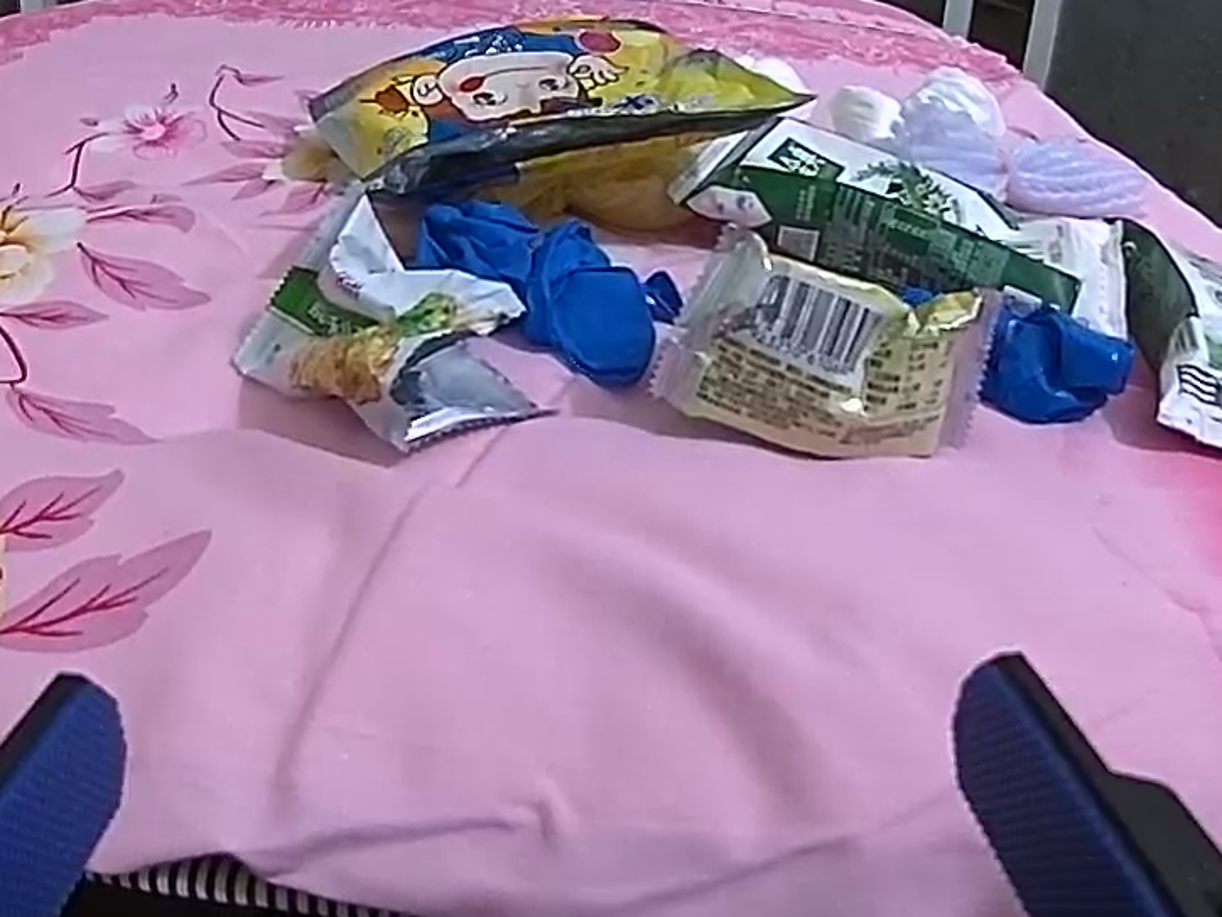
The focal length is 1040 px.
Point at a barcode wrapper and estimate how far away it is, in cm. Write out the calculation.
Location: (819, 363)
Opposite edges: (795, 455), (845, 276)
Apparent size = √((845 − 795)² + (455 − 276)²) = 186 px
True size ≈ 4.6 cm
Distance = focal length × true size / apparent size = 1040 × 4.6 / 186 = 25.7 cm
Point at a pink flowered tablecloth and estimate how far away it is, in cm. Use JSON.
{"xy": [135, 524], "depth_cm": 22.2}
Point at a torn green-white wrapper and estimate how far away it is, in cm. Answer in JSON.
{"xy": [372, 338], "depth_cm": 24.3}
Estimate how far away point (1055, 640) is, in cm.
20.2
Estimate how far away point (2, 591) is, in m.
0.205
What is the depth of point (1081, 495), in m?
0.250
